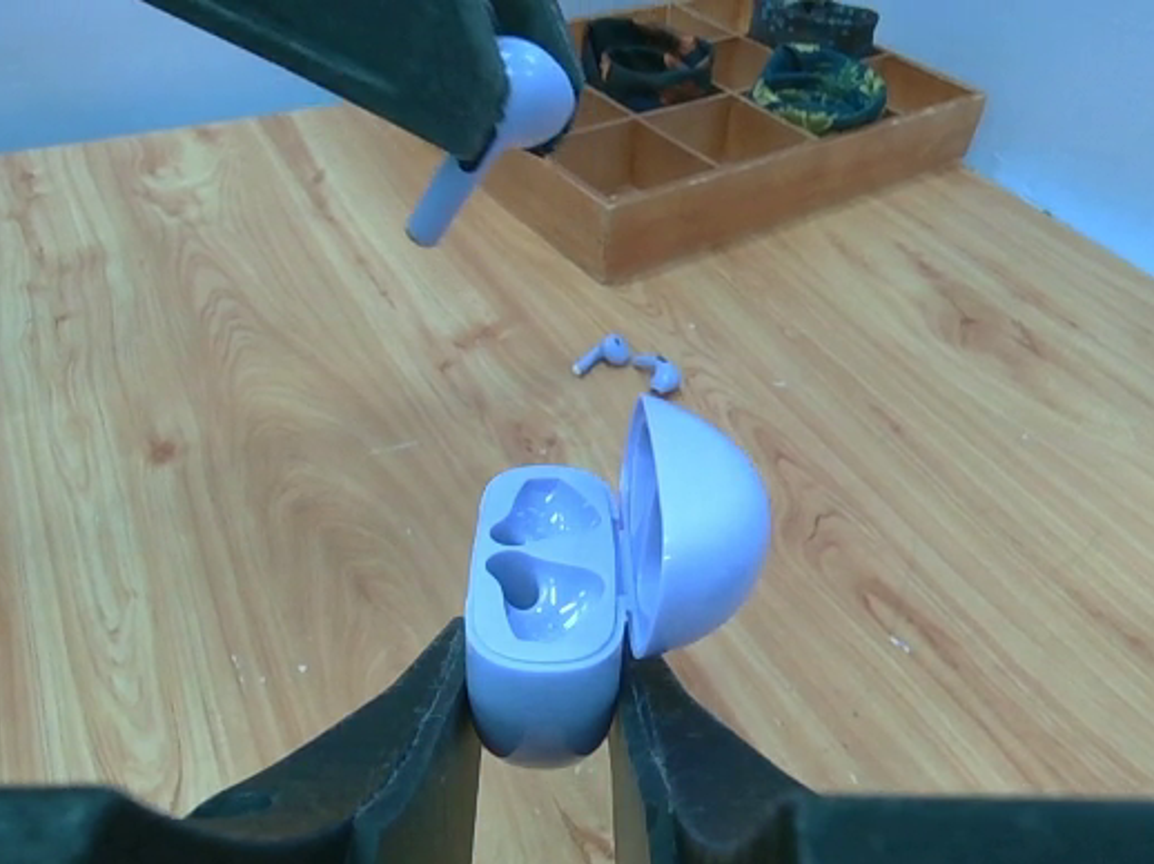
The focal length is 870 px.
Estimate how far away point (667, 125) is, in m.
0.571
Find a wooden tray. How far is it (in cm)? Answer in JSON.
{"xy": [754, 165], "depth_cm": 51.9}
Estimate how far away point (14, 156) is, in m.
0.575
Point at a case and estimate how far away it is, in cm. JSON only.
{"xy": [589, 573], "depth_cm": 11.5}
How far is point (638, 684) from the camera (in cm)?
11.3
